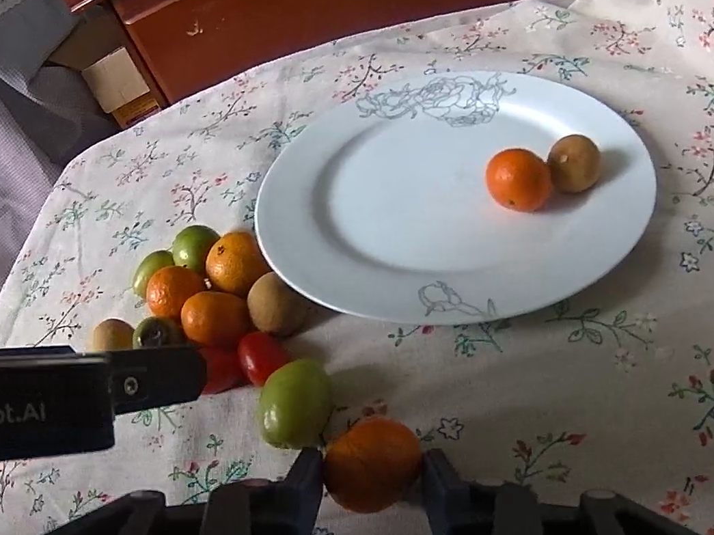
**If the small orange fruit located at column 518, row 178 were shoved straight toward the green fruit located at column 294, row 400, which way would it slide in the camera's view, left or right?**
left

**From the camera's view, which side of the brown fruit located at column 575, row 156 should I push, left or right, to slide it toward the green fruit located at column 294, row 400?**
right

**The brown fruit located at column 575, row 156 would end up on which side, right or left, if the picture were turned through 180°?**
left

**Panning which way, left or right, would carry the small orange fruit located at column 518, row 178 out of view before it ever reaches the centre?**
left

